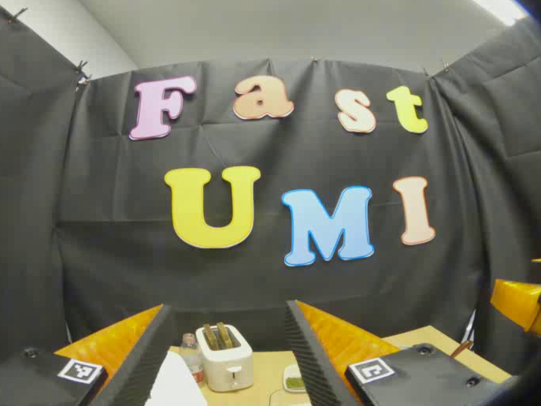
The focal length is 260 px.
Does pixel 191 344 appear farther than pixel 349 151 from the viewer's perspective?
No

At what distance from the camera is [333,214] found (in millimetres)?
949

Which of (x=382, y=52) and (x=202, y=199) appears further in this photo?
(x=382, y=52)

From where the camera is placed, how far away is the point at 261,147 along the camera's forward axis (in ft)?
3.201

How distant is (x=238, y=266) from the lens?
0.914m

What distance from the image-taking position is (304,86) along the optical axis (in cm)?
103.5

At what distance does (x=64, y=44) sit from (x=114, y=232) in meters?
2.125

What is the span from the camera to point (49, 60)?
2.187 feet

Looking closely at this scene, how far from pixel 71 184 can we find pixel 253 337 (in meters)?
1.107

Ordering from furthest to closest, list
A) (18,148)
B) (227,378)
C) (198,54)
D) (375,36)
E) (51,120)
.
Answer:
(198,54)
(375,36)
(51,120)
(18,148)
(227,378)

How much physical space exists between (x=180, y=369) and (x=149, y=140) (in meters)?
0.980

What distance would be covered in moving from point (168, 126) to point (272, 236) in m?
0.688

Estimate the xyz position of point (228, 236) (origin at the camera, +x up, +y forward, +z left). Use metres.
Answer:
(-0.144, 0.918, 0.153)

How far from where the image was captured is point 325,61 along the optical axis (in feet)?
3.515

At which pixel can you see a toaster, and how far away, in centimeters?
(227, 358), 52.9 centimeters

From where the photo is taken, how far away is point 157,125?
38.63 inches

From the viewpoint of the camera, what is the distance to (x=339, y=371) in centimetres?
7.2

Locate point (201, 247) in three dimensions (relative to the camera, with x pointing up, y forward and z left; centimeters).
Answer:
(-19.4, 90.4, 25.4)
